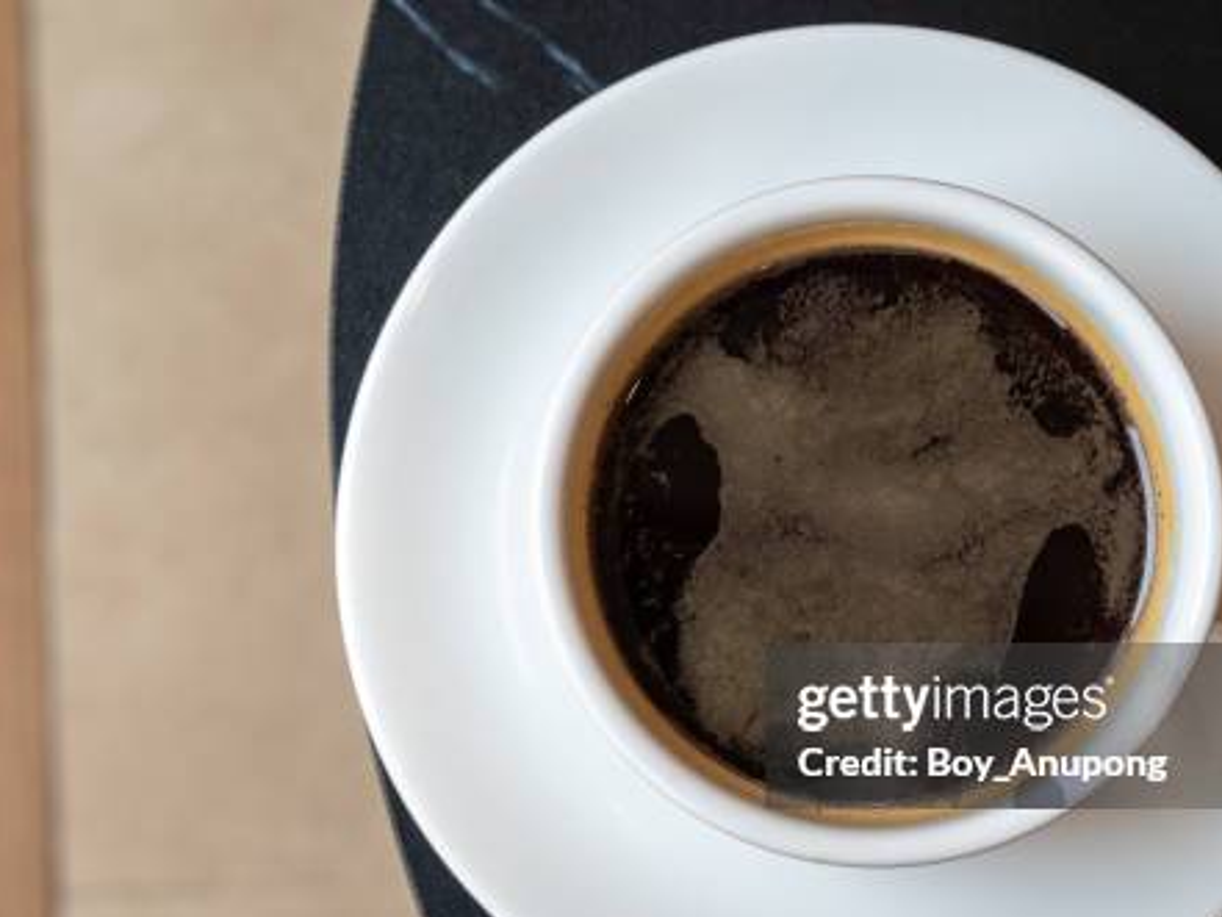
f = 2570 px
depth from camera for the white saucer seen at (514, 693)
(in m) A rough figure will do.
0.37 metres.
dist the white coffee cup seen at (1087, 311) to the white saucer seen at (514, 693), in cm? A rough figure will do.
10 centimetres.
